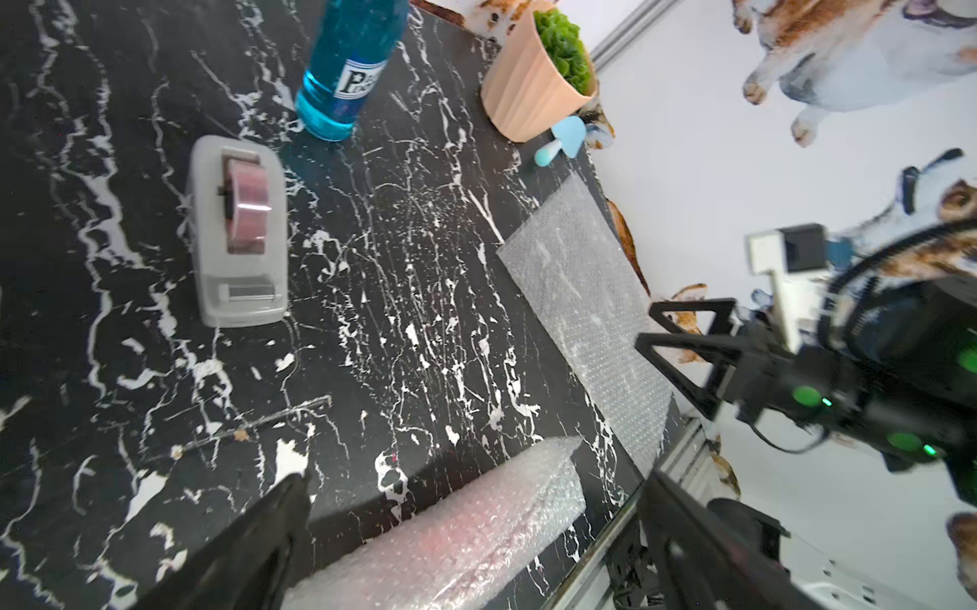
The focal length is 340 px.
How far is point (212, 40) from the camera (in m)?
0.293
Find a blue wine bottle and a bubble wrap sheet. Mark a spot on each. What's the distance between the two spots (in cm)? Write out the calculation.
Blue wine bottle: at (364, 26), depth ≈ 24.0 cm
Bubble wrap sheet: at (565, 259), depth ≈ 53.7 cm
Offset across the image ≈ 24.9 cm
Depth offset = 53.7 − 24.0 = 29.7 cm
Distance = √(offset across the image² + depth offset²) = √(24.9² + 29.7²) = 38.8 cm
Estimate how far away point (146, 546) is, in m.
0.195
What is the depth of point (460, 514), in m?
0.263
